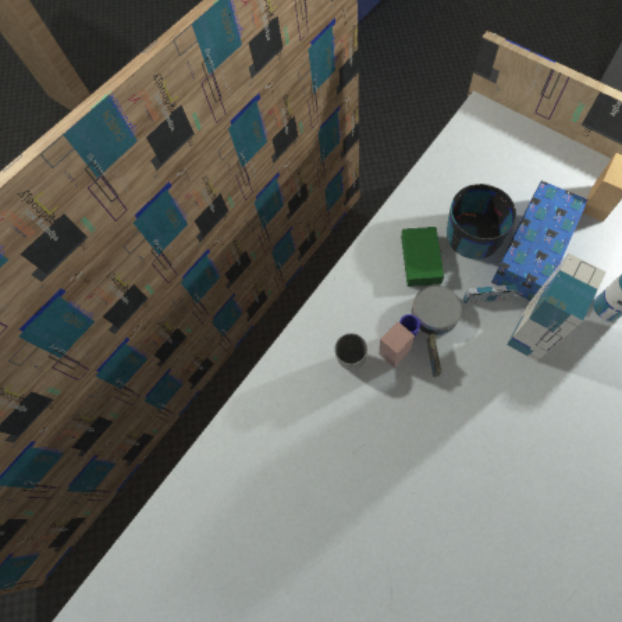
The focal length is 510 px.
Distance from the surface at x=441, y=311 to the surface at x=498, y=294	10.8 cm
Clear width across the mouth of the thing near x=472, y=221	11.1 cm
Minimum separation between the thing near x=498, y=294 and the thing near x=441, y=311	1.5 cm
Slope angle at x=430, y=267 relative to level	0°
